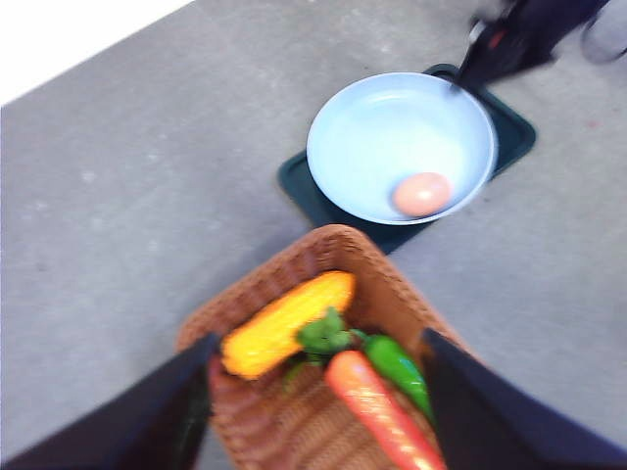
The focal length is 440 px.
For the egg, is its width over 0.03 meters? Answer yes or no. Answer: yes
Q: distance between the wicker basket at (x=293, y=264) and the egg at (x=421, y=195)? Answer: 0.158 meters
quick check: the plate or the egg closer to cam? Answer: the egg
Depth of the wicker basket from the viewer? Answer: 0.418 meters
